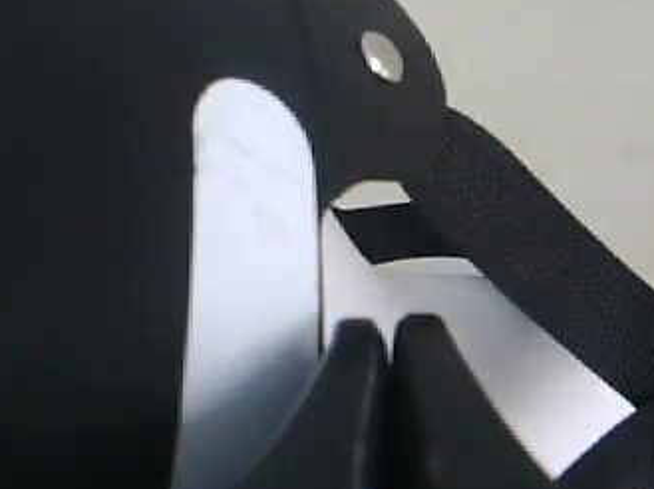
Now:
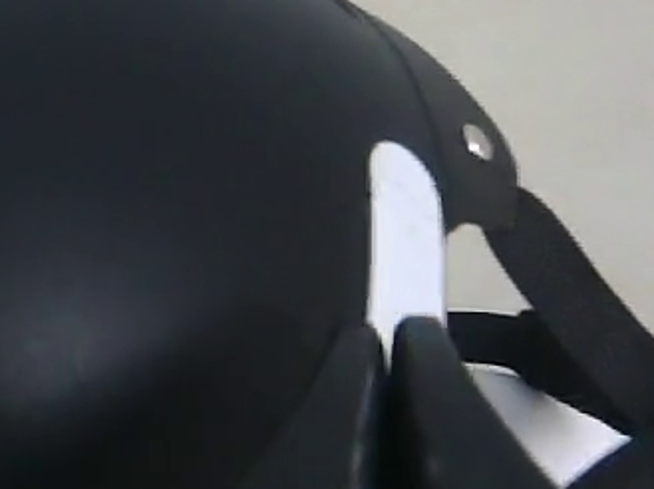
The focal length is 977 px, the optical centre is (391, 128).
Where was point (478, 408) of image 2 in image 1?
on the gripper
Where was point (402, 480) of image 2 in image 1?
on the gripper
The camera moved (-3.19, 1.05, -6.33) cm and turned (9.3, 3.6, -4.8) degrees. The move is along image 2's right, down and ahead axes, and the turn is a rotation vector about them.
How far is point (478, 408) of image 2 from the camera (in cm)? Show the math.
Same point in image 1: it moves with the camera, so can't triangulate
Depth by eye: about 9.4 cm
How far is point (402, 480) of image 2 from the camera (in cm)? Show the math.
Same point in image 1: it moves with the camera, so can't triangulate
Depth by eye: about 9.4 cm
